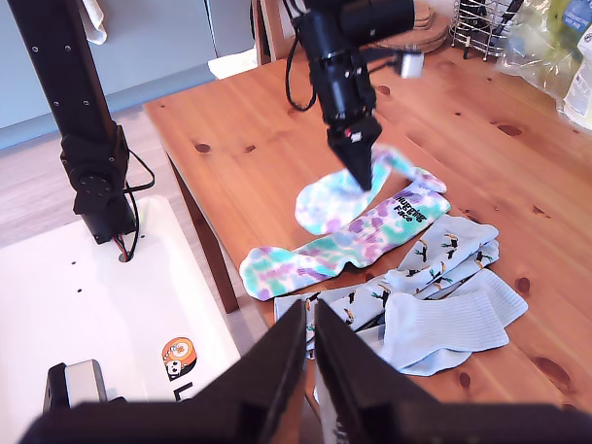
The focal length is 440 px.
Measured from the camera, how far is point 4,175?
1896 mm

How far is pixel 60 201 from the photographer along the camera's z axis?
5.757ft

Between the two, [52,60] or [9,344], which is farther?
[9,344]

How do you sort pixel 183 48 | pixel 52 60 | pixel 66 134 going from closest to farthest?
pixel 52 60
pixel 66 134
pixel 183 48

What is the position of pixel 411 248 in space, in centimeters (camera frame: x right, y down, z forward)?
(15.2, 3.4, 57.4)

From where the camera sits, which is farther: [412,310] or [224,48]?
[224,48]

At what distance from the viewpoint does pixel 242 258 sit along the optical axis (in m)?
0.594

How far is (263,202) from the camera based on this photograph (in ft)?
2.179

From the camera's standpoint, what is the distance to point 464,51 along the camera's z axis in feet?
3.011

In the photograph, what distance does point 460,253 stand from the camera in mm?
527

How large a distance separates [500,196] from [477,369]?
27.6cm

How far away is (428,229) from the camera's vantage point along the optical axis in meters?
0.602

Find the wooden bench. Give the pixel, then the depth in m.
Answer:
[451, 131], 0.744 m

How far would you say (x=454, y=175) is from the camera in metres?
0.672

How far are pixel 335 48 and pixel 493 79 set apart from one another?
21.09 inches

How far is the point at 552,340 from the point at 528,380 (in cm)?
6.0

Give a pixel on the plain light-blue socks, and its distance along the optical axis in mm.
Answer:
[441,324], 488 mm

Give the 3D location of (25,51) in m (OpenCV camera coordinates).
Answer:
(-1.068, -0.672, 1.757)

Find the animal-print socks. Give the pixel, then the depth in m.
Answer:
(428, 273), 0.514 m

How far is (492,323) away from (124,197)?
475 millimetres
